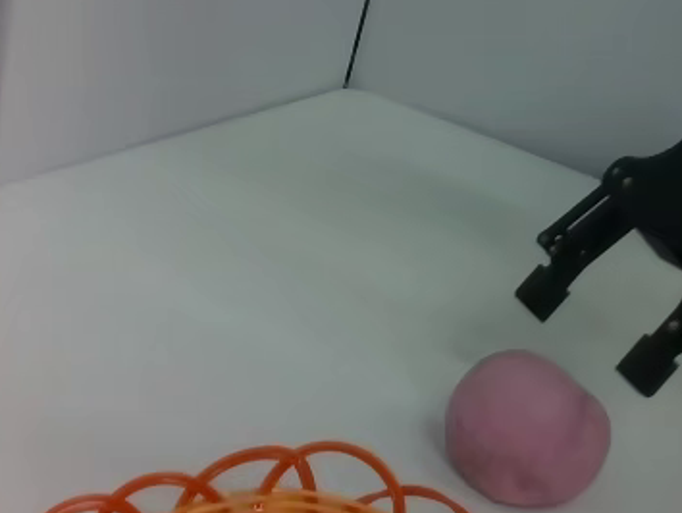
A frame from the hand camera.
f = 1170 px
How far back from the spot at pixel 26,162 is the spot at pixel 632,70 along the optical axis, in mm? Format: JSON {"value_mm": 209}
Compared with the spot at pixel 600,265, is the spot at pixel 553,145 closer to the camera? Format: JSON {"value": false}
How far does the camera sit from the spot at pixel 79,394, in mm? Format: JSON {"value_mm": 441}
checking depth order, the spot at pixel 559,502 or the spot at pixel 176,290 nearer the camera? Format: JSON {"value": "spot at pixel 559,502"}
